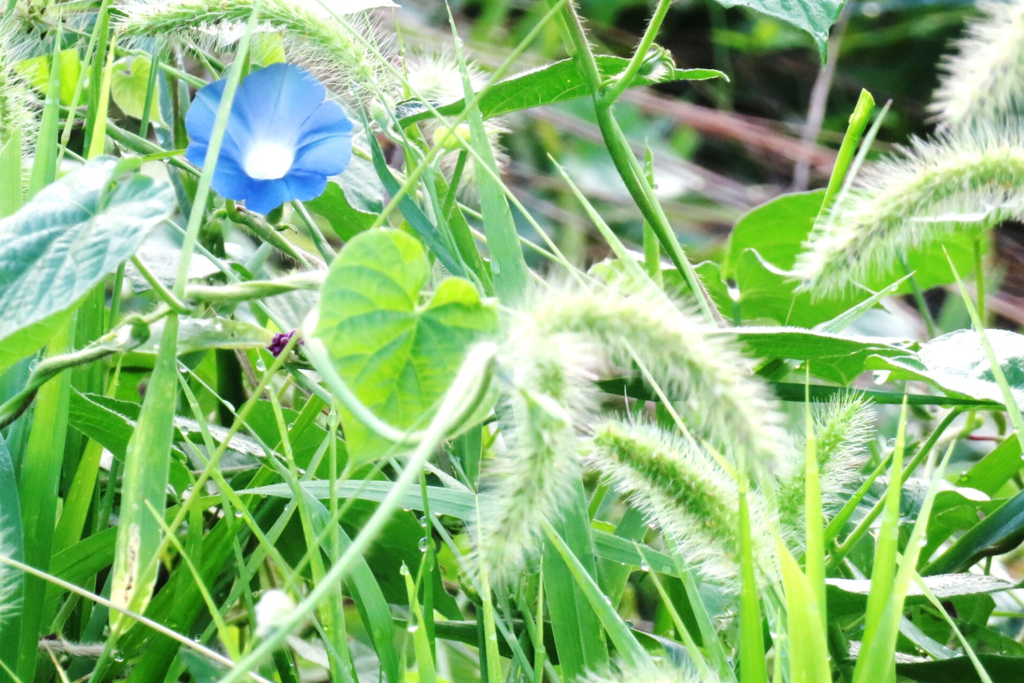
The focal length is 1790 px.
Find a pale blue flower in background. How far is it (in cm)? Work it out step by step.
Pixel: (272, 138)
Edge pixels: (188, 136), (351, 138)
Size in the image = sqrt((351 - 188)**2 + (138 - 136)**2) = 163 px
Actual size ~ 3.8 cm
Depth = focal length * actual size / size in the image = 1790 * 3.8 / 163 = 41.7 cm
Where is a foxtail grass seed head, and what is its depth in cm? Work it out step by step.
Pixel: (534, 439)
Edge pixels: (501, 581), (555, 330)
Size in the image = sqrt((555 - 501)**2 + (581 - 330)**2) = 257 px
Actual size ~ 4.7 cm
Depth = focal length * actual size / size in the image = 1790 * 4.7 / 257 = 32.7 cm
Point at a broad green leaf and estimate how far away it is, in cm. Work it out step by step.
Pixel: (554, 86)
Edge pixels: (396, 113), (718, 72)
Size in the image = sqrt((718 - 396)**2 + (113 - 72)**2) = 325 px
Actual size ~ 7.7 cm
Depth = focal length * actual size / size in the image = 1790 * 7.7 / 325 = 42.4 cm
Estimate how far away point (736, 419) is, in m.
0.311
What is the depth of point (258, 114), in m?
0.423
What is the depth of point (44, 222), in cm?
33.7
